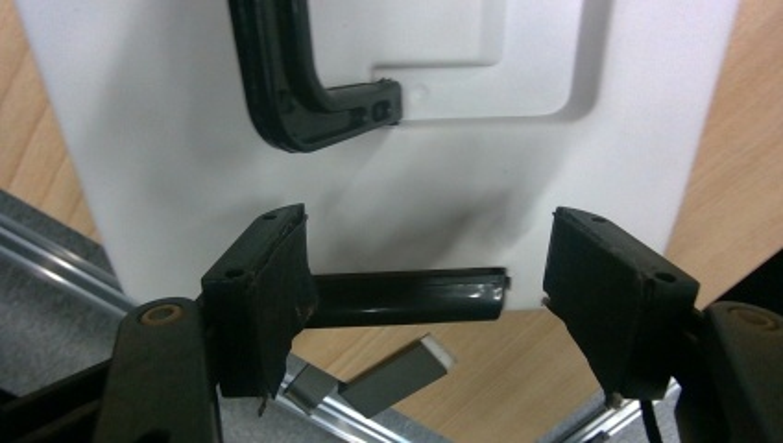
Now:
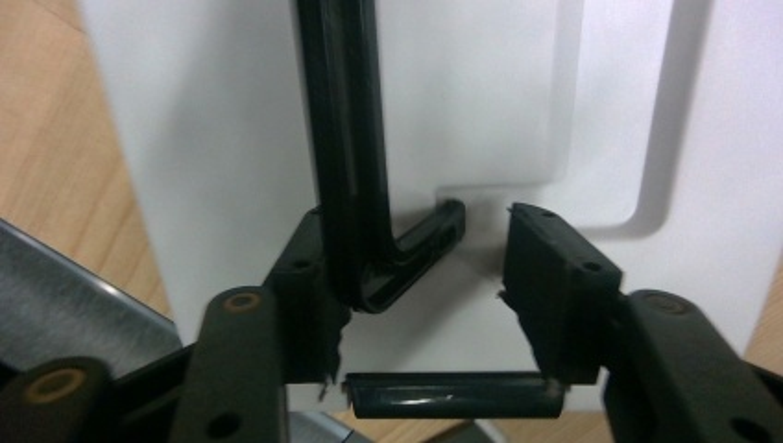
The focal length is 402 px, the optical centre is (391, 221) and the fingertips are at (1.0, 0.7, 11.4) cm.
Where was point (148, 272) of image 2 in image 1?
[67, 185]
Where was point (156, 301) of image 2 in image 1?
[78, 221]
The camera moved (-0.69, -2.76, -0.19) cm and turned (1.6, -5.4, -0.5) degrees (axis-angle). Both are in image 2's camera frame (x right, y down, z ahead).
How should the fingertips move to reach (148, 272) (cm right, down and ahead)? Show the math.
In image 1: (67, 185)
Lens distortion: small
With the camera's turn undone = (67, 185) rotated by (-1.6, 5.4, 0.5) degrees = (126, 196)
Shift in y = 196 − 272 = -76 px
Pixels from centre = 196 − 221 = -25 px
Depth = (focal length × move down − pixels from centre × move ahead) / shift = (402 × (-2.76) − (-25) × (-0.19)) / (-76) = (-1109.52 − 4.75) / (-76) = -1114.27 / (-76) = 14.7 cm
Right of the camera = (x − centre x) × depth / focal length = (148 − 391) × 14.7 / 402 = -8.9 cm
Down from the camera = (y − centre y) × depth / focal length = (272 − 221) × 14.7 / 402 = 1.9 cm
From the fingertips = (right, down, depth) − fingertips = (-8.9, 1.9, 14.7) − (1.0, 0.7, 11.4) = (-9.9, 1.2, 3.3) cm
Would the fingertips close on that exact spot? no
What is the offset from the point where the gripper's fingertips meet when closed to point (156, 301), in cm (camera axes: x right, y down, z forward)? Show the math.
In image 1: (78, 221)
Lens distortion: small
With the camera's turn undone = (78, 221) rotated by (-1.6, 5.4, 0.5) degrees = (135, 229)
Shift in y = 229 − 301 = -72 px
Pixels from centre = 229 − 221 = 8 px
Depth = (focal length × move down − pixels from centre × move ahead) / shift = (402 × (-2.76) − 8 × (-0.19)) / (-72) = (-1109.52 − (-1.52)) / (-72) = -1108 / (-72) = 15.4 cm
Right of the camera = (x − centre x) × depth / focal length = (156 − 391) × 15.4 / 402 = -9.0 cm
Down from the camera = (y − centre y) × depth / focal length = (301 − 221) × 15.4 / 402 = 3.1 cm
From the fingertips = (right, down, depth) − fingertips = (-9.0, 3.1, 15.4) − (1.0, 0.7, 11.4) = (-10.0, 2.4, 4.0) cm
Would the fingertips close on that exact spot? no
